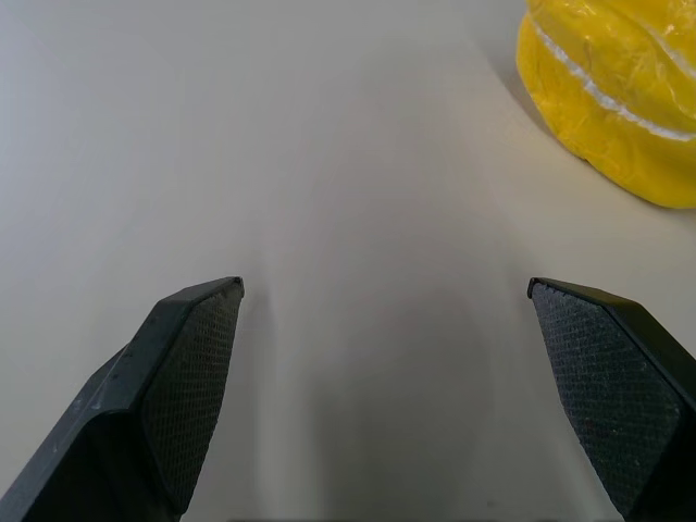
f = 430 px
1. The spot at (638, 128) is further than the spot at (483, 470) by how much? A rough figure will do.
3 centimetres farther.
2. The spot at (401, 265) is further than the spot at (430, 473) by how much? A rough figure will do.
3 centimetres farther.
3. Give the depth of the spot at (405, 365) relative to the camera. A rough figure will do.
11 centimetres, roughly.
4. Distance of the spot at (405, 365) relative to the spot at (401, 265)? A rough figure will do.
The distance is about 3 centimetres.
5. So how far away from us is the spot at (282, 352) in this picture? A rough figure will do.
11 centimetres or so.
6. How far would I have to move to get from the spot at (430, 473) to the spot at (638, 128) in a straight line? A rough figure will do.
I get 11 centimetres.
7. How far is the spot at (298, 499) from where the picture was taken? A rough figure will do.
Depth: 9 centimetres.
8. Calculate the distance from the spot at (298, 499) to the spot at (282, 352). A rough figure will do.
3 centimetres or so.
